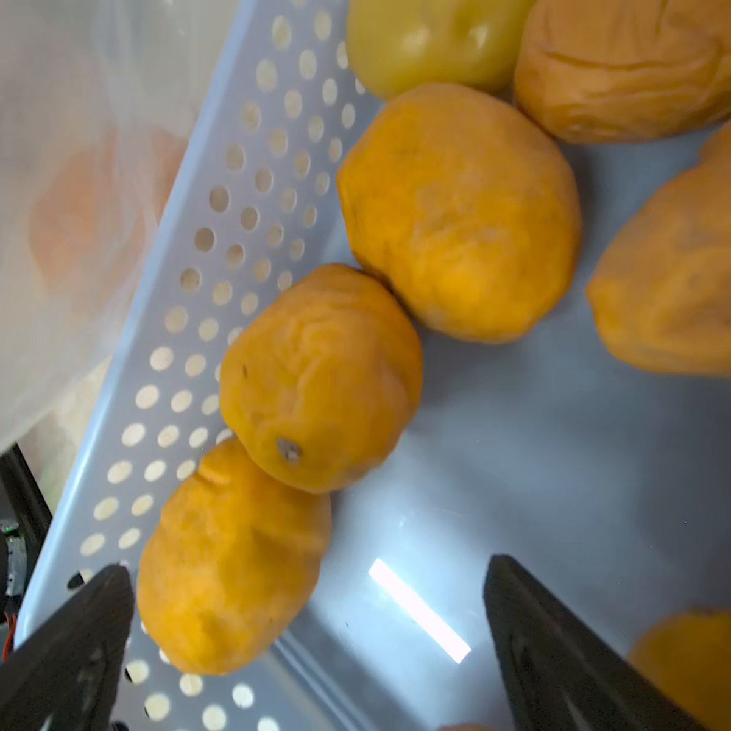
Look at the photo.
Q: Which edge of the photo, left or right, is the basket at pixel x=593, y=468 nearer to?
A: right
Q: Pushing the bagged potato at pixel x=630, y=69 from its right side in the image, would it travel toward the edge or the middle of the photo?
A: the middle
